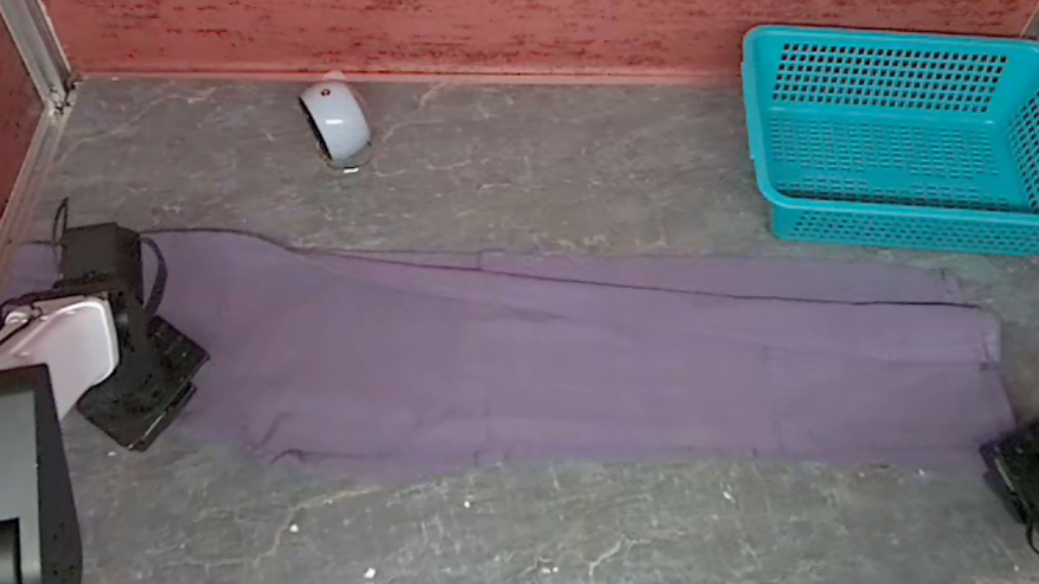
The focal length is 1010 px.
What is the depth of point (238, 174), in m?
1.155
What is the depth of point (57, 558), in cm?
49.3
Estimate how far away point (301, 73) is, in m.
1.271
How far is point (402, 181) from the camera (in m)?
1.140
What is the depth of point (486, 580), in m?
0.863
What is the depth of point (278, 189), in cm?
113.0
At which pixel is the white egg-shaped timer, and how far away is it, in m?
(333, 110), 1.089 m
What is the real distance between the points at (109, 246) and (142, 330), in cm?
7.7
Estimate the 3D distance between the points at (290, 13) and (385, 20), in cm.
11.3
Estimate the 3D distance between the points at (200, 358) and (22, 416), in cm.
38.7
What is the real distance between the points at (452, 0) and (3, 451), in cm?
79.0
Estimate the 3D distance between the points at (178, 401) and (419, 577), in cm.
25.9
